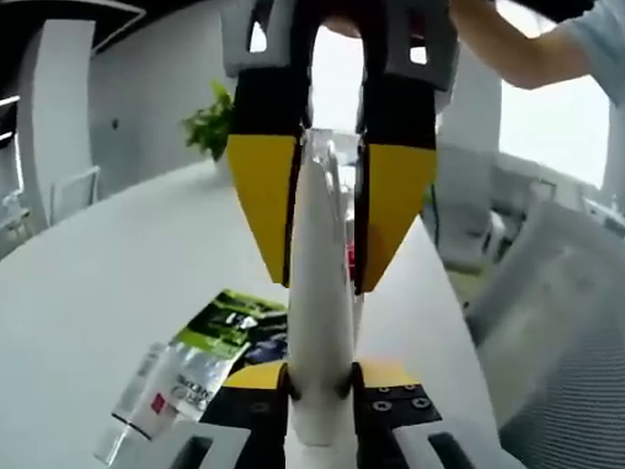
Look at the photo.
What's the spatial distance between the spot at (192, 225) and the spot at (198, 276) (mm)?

212 mm

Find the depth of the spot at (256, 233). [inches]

3.1 in

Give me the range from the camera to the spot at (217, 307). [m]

0.268 m

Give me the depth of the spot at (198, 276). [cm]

33.3 cm

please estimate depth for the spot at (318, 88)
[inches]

75.1 in

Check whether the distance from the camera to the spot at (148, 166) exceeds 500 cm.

No

